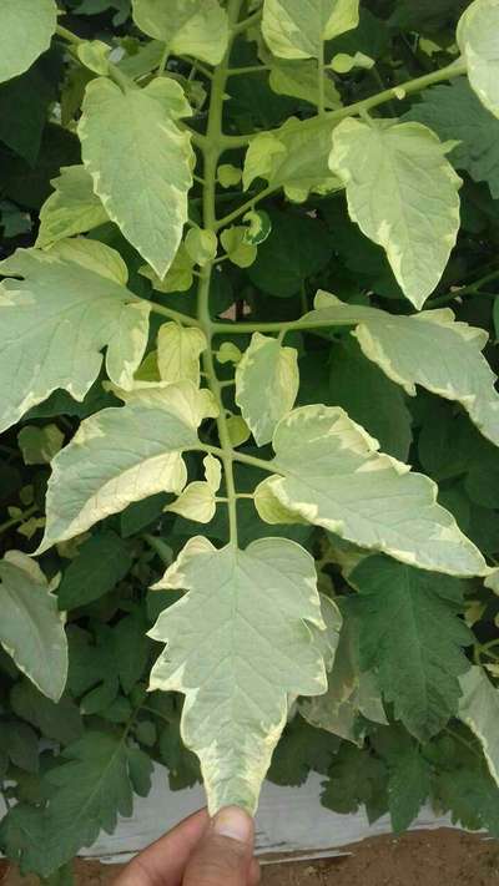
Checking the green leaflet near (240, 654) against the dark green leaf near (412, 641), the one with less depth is the green leaflet.
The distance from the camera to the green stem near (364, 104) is 20.7 inches.
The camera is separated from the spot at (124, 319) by 20.9 inches.
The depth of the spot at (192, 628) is 19.4 inches.
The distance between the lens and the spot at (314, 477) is 20.3 inches.
